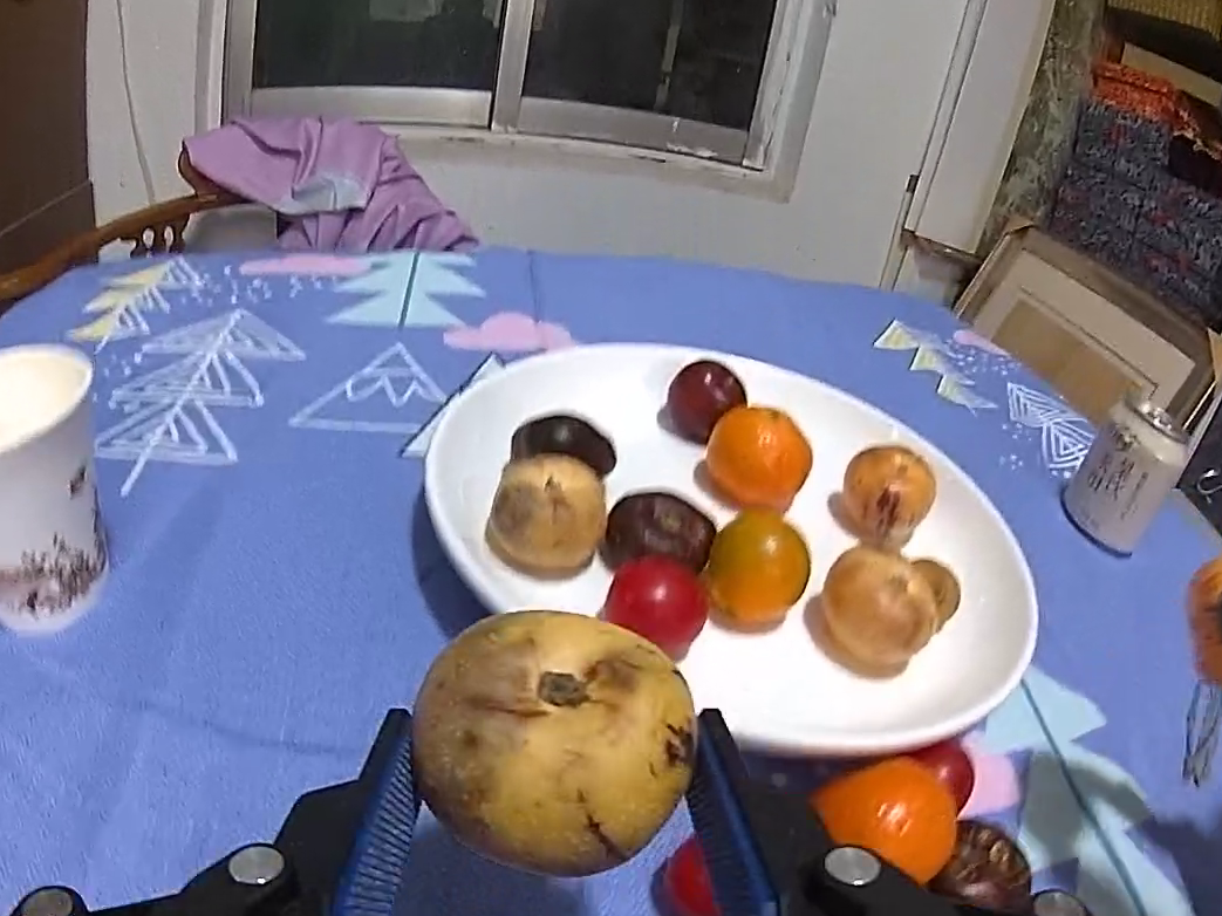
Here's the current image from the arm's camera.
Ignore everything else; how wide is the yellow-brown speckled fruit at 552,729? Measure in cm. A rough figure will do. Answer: approx. 4 cm
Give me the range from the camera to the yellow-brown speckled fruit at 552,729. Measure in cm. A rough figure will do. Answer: approx. 10 cm
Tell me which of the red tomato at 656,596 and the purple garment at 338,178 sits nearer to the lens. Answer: the red tomato
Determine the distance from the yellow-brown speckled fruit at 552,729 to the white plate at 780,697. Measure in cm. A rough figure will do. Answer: approx. 15 cm
